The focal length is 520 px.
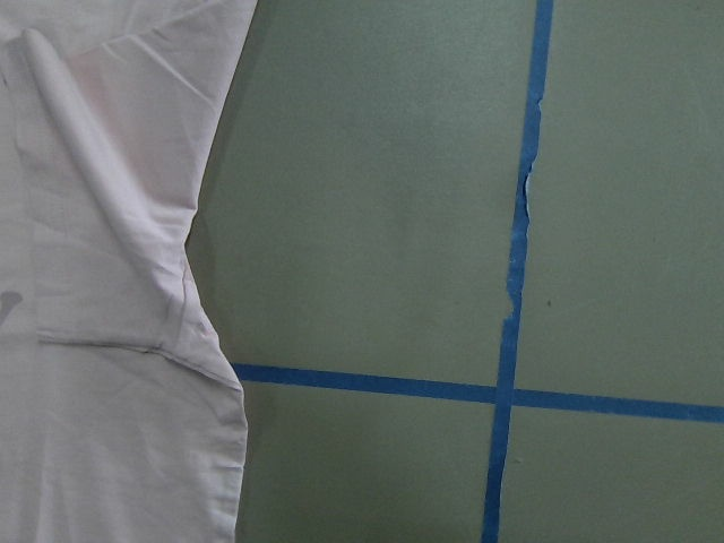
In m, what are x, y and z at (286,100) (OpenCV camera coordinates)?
(-0.045, -0.100, 0.308)

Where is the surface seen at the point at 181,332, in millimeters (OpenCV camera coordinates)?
(-102, 35, 295)

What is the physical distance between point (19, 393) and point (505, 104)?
328 millimetres

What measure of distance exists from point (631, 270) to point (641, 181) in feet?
0.176

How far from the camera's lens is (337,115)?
1.011ft

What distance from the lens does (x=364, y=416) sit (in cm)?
30.7

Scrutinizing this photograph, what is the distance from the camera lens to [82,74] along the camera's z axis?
11.95 inches

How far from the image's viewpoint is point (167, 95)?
11.98 inches

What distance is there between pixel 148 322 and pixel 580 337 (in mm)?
251

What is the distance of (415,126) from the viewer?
309 mm

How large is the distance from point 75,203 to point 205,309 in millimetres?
96

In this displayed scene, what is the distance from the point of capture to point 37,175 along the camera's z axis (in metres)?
0.302

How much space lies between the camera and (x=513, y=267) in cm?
31.0

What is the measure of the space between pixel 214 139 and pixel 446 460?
23.3 centimetres

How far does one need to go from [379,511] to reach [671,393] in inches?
7.37

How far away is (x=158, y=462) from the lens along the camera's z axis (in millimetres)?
303

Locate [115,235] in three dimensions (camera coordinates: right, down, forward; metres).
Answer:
(-0.142, -0.019, 0.300)

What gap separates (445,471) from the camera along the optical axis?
0.308m
